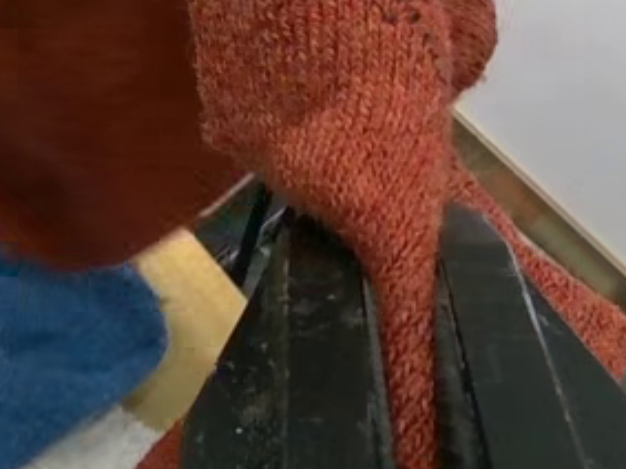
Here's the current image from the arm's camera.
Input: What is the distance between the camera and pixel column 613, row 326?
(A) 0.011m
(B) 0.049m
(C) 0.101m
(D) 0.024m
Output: C
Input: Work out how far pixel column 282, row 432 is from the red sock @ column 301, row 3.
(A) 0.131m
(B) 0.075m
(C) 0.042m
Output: C
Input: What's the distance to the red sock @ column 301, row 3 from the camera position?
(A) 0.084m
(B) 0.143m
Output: A
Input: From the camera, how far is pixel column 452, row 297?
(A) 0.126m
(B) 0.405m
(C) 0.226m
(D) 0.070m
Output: D
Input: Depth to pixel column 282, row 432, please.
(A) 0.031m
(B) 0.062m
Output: B
